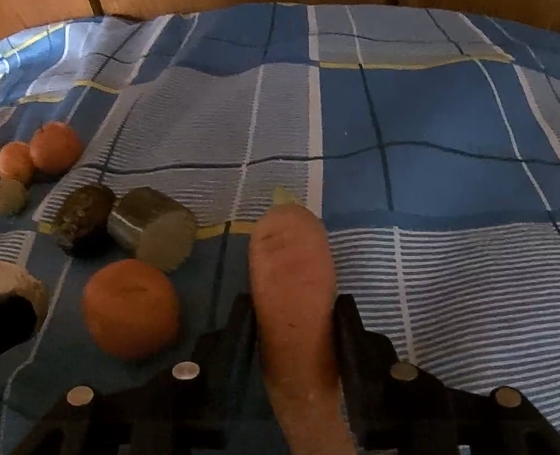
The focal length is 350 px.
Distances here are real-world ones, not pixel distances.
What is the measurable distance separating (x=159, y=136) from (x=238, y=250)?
0.362 feet

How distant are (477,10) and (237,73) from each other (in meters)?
0.329

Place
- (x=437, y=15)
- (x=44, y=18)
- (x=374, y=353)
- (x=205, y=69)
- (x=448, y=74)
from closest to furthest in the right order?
(x=374, y=353)
(x=448, y=74)
(x=205, y=69)
(x=437, y=15)
(x=44, y=18)

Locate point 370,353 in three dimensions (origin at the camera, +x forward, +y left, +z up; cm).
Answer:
(8.8, -2.4, -3.4)

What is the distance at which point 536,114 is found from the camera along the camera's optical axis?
20.2 cm

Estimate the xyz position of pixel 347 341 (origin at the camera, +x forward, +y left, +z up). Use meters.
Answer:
(0.095, -0.019, -0.032)

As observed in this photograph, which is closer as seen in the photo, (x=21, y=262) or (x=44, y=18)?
(x=21, y=262)

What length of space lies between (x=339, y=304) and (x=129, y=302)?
0.246 ft

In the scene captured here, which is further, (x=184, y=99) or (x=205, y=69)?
(x=205, y=69)

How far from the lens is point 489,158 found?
0.181 m

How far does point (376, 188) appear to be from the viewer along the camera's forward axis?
0.171 meters

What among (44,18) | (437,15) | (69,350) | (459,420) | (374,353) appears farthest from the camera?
(44,18)

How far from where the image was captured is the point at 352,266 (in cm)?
15.0

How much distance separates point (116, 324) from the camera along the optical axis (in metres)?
0.118

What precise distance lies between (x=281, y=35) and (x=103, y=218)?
23.3cm

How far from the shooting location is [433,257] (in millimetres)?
149

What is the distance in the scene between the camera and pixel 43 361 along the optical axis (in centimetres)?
13.4

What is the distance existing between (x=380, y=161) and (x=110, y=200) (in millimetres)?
145

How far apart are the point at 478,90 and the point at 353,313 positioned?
19.8 cm

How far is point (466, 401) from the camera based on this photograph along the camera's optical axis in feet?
0.228

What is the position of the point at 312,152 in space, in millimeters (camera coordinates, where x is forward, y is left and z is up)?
(198, -18, 42)

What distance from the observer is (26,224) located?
18.9cm

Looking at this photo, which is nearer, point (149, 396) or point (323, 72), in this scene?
point (149, 396)
